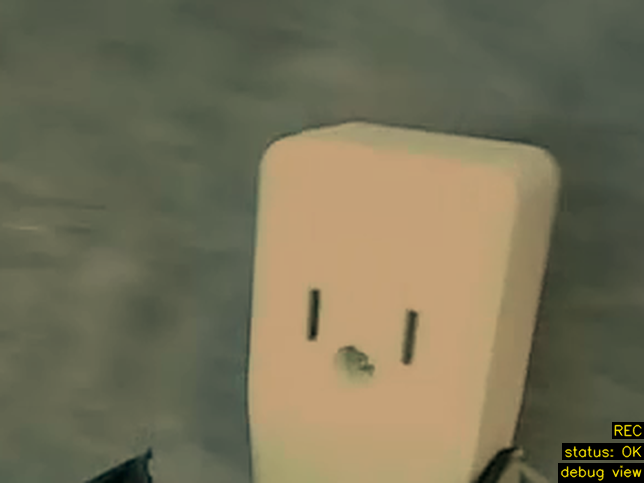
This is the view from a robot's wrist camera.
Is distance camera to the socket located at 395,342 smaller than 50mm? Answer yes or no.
No

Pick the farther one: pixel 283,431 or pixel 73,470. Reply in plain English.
Looks like pixel 73,470.

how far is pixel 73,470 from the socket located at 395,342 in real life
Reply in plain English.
I'd say 60mm.

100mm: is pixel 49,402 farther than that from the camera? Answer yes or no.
Yes

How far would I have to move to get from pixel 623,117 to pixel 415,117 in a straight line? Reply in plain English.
Looks like 24mm.

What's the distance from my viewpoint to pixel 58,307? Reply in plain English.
Approximately 138mm.

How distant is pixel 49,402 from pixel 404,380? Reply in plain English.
Approximately 58mm.

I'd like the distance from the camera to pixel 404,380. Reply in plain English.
Maybe 112mm.

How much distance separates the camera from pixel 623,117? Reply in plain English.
Maybe 128mm.

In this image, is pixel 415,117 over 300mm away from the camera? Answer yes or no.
No

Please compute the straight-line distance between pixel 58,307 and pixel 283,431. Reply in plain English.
Best guess: 40mm.

